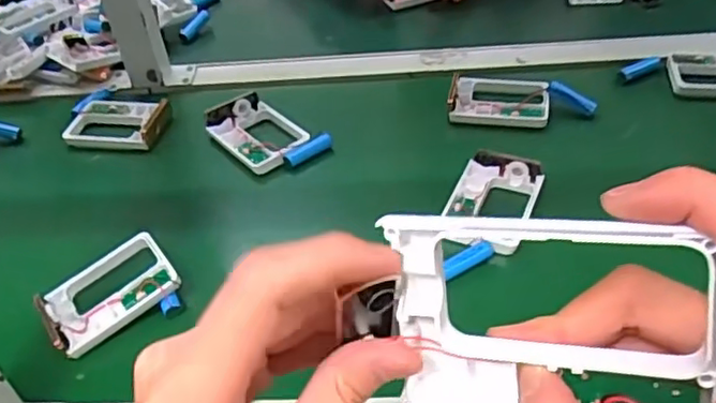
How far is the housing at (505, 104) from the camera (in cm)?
68.5
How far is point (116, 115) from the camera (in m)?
0.69
